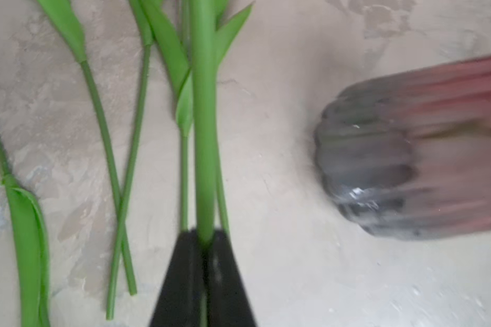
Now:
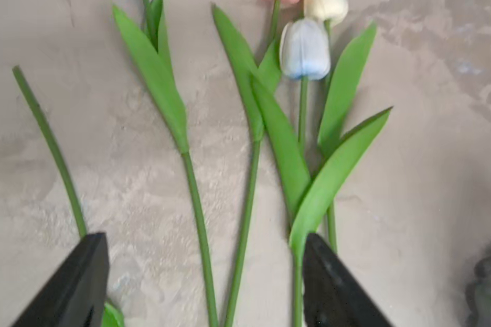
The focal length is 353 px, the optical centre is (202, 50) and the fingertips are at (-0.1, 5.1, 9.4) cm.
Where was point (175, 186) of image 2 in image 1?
[77, 91]
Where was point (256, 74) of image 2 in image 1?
out of view
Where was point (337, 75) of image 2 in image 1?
out of view
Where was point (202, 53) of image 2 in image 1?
out of view
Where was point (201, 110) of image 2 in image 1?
[97, 27]
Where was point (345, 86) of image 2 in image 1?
out of view
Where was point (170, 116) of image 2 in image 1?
[67, 34]
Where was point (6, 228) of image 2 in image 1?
out of view
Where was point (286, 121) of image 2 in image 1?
[171, 27]
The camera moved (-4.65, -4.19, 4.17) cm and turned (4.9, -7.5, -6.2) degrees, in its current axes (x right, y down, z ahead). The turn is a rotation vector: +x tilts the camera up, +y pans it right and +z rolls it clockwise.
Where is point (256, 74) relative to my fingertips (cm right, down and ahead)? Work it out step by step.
Match in image 1: out of view, so can't triangulate
Depth ≈ 26.4 cm
Right of the camera = (x - centre x) × depth / focal length = (256 - 202) × 26.4 / 353 = 4.0 cm
Down from the camera = (y - centre y) × depth / focal length = (74 - 50) × 26.4 / 353 = 1.8 cm
From the fingertips = (right, down, depth) - fingertips = (4.0, 1.8, 26.4) - (-0.1, 5.1, 9.4) = (4.1, -3.3, 17.0) cm
Between the fingers? no
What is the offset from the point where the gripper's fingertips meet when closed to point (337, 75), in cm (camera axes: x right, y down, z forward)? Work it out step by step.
Match in image 1: out of view, so can't triangulate
Depth ≈ 26.2 cm
Right of the camera = (x - centre x) × depth / focal length = (337 - 202) × 26.2 / 353 = 10.0 cm
Down from the camera = (y - centre y) × depth / focal length = (75 - 50) × 26.2 / 353 = 1.9 cm
From the fingertips = (right, down, depth) - fingertips = (10.0, 1.9, 26.2) - (-0.1, 5.1, 9.4) = (10.1, -3.2, 16.8) cm
Between the fingers? no
